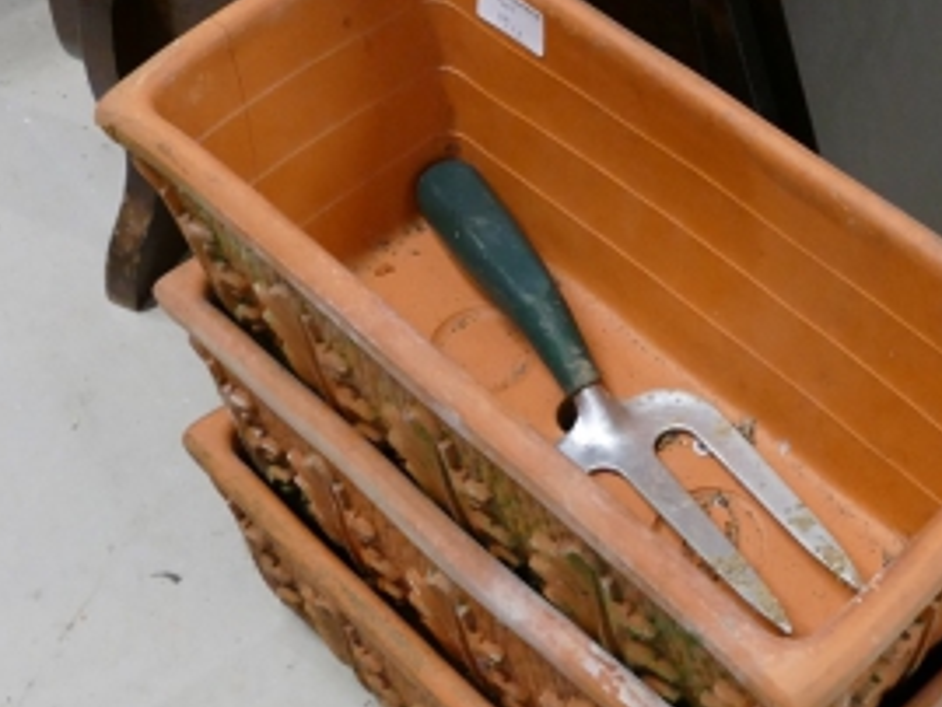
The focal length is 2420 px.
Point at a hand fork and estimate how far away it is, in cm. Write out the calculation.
Pixel: (607, 414)
Opposite edges: (418, 180), (849, 586)
Apparent size = √((849 − 418)² + (586 − 180)²) = 592 px
True size ≈ 29.1 cm
Depth = focal length × true size ÷ apparent size = 2420 × 29.1 ÷ 592 = 119.0 cm
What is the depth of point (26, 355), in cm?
146.1
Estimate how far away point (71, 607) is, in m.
1.351
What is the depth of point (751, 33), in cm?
112.7
